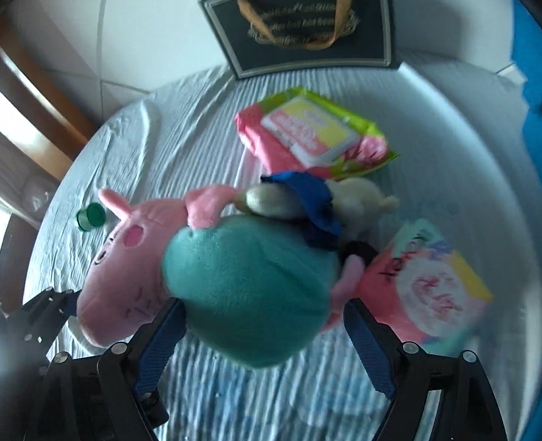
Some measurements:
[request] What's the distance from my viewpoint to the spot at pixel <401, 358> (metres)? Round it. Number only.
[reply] 0.06
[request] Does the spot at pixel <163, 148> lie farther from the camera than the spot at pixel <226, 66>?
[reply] no
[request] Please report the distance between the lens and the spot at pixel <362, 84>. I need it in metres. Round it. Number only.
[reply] 0.28
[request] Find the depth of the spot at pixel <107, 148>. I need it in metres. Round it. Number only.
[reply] 0.43
